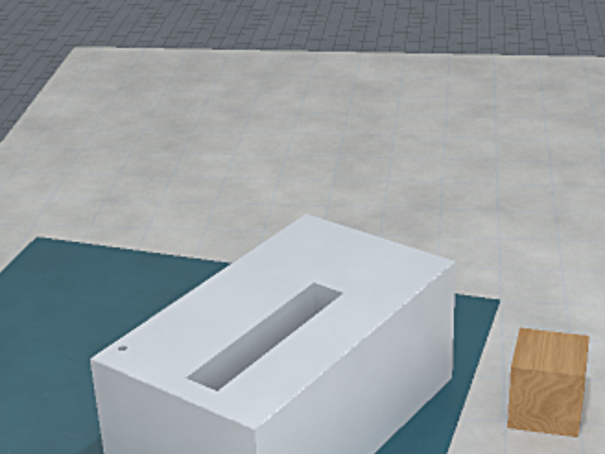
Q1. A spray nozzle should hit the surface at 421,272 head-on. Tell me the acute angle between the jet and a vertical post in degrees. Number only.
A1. 1

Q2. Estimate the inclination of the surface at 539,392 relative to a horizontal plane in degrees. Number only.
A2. 90

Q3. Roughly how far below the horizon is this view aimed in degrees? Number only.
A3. 29

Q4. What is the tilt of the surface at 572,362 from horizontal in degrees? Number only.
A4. 0

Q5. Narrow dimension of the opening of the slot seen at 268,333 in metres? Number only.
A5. 0.019

